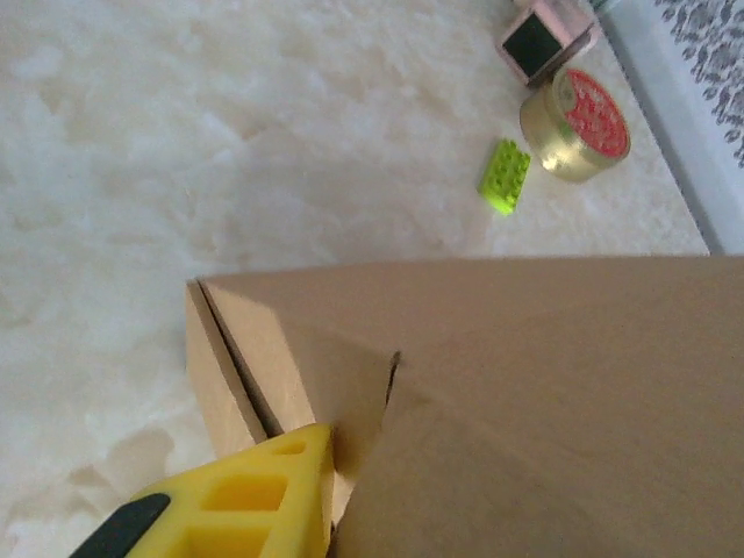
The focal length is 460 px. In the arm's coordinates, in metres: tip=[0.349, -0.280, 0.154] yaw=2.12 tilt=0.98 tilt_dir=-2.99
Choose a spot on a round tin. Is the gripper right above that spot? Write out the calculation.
Round tin: at (574, 128)
Going straight down, the gripper lands at: (368, 449)
Error right in the picture ≈ 0.245 m
Error up in the picture ≈ 0.266 m
Picture right, in the arm's axes = (cos(yaw), sin(yaw)) = (cos(2.12), sin(2.12)) = (-0.522, 0.853)
Picture up, in the arm's axes = (-sin(yaw), cos(yaw)) = (-0.853, -0.522)
Move = error right × picture right + error up × picture up = 0.245 × (-0.522, 0.853) + 0.266 × (-0.853, -0.522) = (-0.355, 0.070) m
New position = tip + move = (0.349, -0.280) + (-0.355, 0.070) = (-0.006, -0.210) m
Distance to move = √((-0.355)² + 0.070²) = 0.362 m
Lined up (within 0.02 m)? 0.362 ≥ 0.02, so no
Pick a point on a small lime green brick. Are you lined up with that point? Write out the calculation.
Small lime green brick: at (507, 167)
Going straight down, the gripper lands at: (368, 449)
Error right in the picture ≈ 0.190 m
Error up in the picture ≈ 0.222 m
Picture right, in the arm's axes = (cos(yaw), sin(yaw)) = (cos(2.12), sin(2.12)) = (-0.522, 0.853)
Picture up, in the arm's axes = (-sin(yaw), cos(yaw)) = (-0.853, -0.522)
Move = error right × picture right + error up × picture up = 0.190 × (-0.522, 0.853) + 0.222 × (-0.853, -0.522) = (-0.289, 0.046) m
New position = tip + move = (0.349, -0.280) + (-0.289, 0.046) = (0.060, -0.234) m
Distance to move = √((-0.289)² + 0.046²) = 0.293 m
Lined up (within 0.02 m)? 0.293 ≥ 0.02, so no
